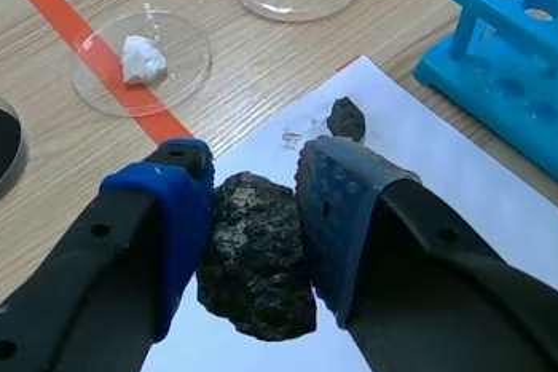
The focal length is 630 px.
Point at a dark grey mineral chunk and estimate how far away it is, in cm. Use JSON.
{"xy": [254, 272], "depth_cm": 13.5}
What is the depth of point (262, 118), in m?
0.373
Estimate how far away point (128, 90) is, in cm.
39.7
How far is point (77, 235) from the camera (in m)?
0.101
